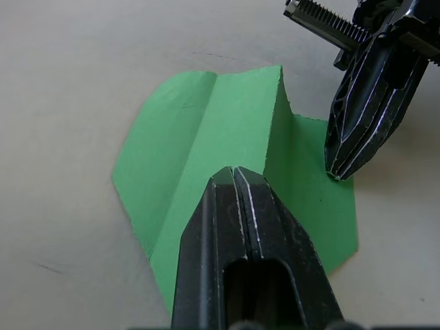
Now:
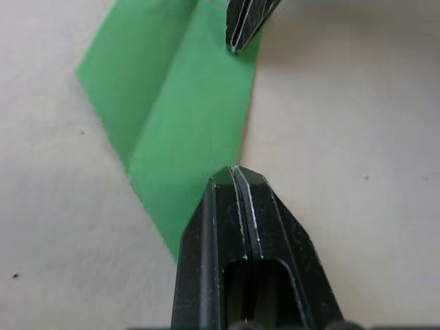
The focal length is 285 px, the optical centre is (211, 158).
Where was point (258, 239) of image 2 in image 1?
on the gripper
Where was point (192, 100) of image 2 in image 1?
hidden
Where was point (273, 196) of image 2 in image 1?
on the gripper
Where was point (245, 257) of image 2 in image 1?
on the gripper
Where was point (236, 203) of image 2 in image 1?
on the gripper
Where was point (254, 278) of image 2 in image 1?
on the gripper
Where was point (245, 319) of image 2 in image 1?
on the gripper
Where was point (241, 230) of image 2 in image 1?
on the gripper
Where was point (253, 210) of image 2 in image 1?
on the gripper
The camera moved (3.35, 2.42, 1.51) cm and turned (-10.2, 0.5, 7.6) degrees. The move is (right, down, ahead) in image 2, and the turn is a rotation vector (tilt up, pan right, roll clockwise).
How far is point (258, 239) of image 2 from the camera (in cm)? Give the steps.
Same point in image 1: it moves with the camera, so can't triangulate
Depth by eye ≈ 6.1 cm
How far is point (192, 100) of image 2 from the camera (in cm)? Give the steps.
Same point in image 1: hidden, so can't triangulate
Depth by eye ≈ 11.0 cm
